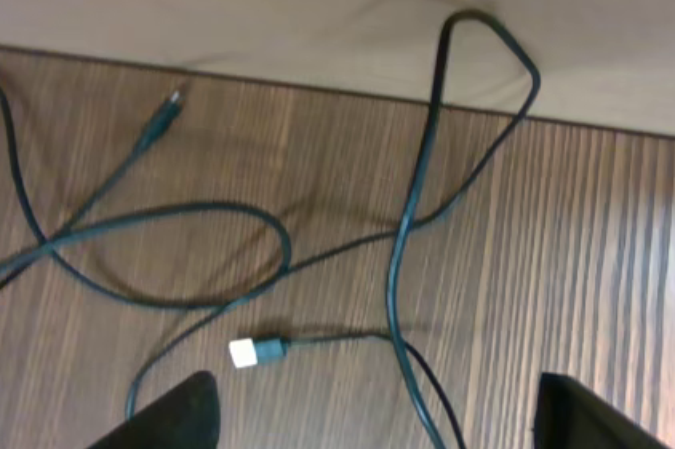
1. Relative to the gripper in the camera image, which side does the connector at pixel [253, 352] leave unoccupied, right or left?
right
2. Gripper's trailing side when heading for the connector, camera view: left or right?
right
